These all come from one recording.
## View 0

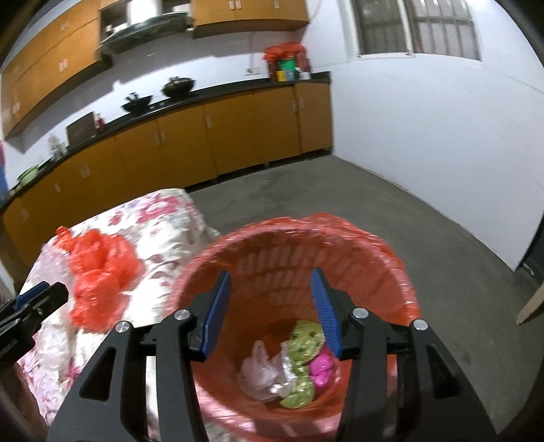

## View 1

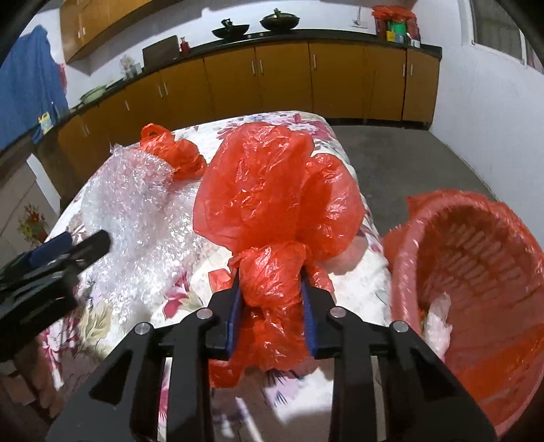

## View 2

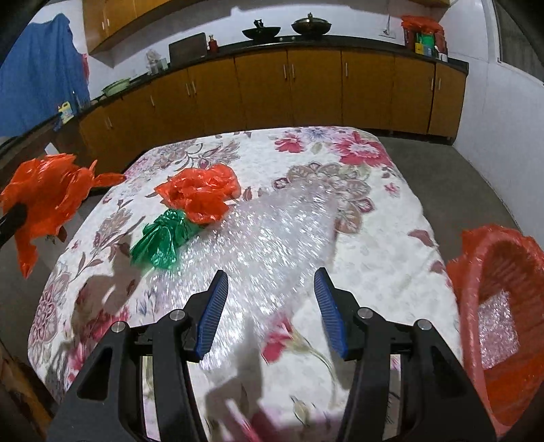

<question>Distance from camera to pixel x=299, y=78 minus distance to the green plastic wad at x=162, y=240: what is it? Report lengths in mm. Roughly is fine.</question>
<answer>~1019 mm</answer>
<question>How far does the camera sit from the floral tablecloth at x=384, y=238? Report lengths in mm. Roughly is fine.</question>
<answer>~184 mm</answer>
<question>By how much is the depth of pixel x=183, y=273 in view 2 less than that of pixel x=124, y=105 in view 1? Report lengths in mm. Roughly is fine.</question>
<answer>1084 mm</answer>
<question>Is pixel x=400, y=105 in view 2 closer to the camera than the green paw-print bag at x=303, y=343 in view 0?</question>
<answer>no</answer>
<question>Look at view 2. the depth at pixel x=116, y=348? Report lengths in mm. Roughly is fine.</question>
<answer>~49 mm</answer>
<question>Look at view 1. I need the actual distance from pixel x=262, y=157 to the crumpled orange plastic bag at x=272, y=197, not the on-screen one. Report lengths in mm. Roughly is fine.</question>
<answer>~23 mm</answer>
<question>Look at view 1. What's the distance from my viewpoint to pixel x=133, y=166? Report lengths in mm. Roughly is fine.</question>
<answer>~168 mm</answer>
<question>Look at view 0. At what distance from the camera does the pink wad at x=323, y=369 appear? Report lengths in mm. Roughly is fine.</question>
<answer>~308 mm</answer>
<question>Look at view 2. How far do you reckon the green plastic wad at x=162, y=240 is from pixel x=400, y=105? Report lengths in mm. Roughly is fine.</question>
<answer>~1758 mm</answer>
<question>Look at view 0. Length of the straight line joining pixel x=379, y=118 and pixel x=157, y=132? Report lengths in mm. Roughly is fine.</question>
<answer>~1672 mm</answer>
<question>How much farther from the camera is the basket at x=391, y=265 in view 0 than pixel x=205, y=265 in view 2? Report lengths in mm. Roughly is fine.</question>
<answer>31 mm</answer>
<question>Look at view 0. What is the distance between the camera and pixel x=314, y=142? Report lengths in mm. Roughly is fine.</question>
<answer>~1863 mm</answer>
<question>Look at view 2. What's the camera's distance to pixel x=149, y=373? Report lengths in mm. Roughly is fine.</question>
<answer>~114 mm</answer>
